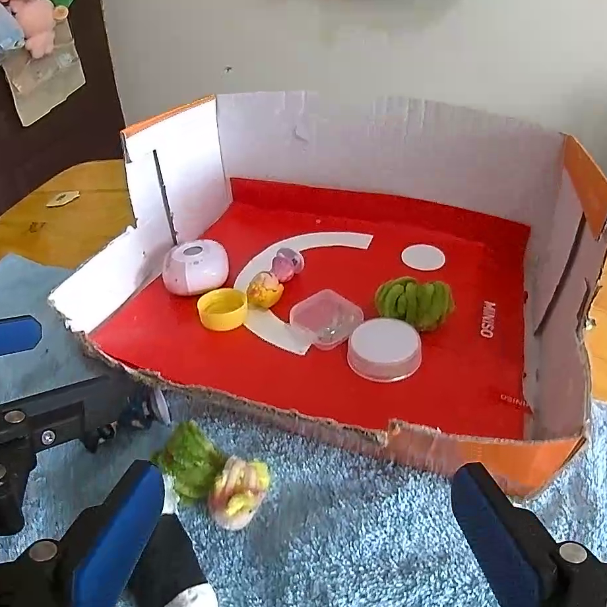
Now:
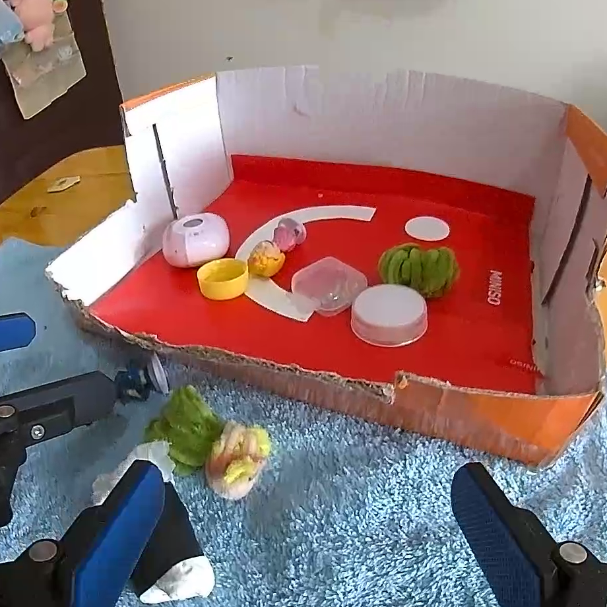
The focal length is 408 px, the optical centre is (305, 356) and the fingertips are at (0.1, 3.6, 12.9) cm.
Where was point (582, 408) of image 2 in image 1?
[567, 449]
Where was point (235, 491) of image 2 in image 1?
[236, 522]
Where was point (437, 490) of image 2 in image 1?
[427, 522]
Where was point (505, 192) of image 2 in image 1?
[501, 221]
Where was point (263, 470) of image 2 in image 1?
[262, 501]
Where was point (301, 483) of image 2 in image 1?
[299, 516]
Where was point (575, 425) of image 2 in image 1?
[560, 463]
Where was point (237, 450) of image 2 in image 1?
[238, 484]
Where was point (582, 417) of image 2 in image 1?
[567, 457]
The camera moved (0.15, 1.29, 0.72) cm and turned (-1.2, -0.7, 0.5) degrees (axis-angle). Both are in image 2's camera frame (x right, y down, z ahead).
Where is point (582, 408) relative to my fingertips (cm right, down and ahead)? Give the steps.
Match in image 1: (567, 449)
Lens distortion: too large to triangulate
Estimated depth: about 11.6 cm
Right of the camera: about 9.6 cm
Down from the camera: about 1.8 cm
Offset = (right, down, depth) - fingertips = (9.6, 1.8, 11.6) - (0.1, 3.6, 12.9) = (9.5, -1.8, -1.3) cm
Between the fingers? no
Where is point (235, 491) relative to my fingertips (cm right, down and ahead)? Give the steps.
Match in image 1: (236, 522)
Lens distortion: too large to triangulate
Estimated depth: about 15.0 cm
Right of the camera: about -2.7 cm
Down from the camera: about 5.2 cm
Offset = (right, down, depth) - fingertips = (-2.7, 5.2, 15.0) - (0.1, 3.6, 12.9) = (-2.8, 1.6, 2.1) cm
Between the fingers? no
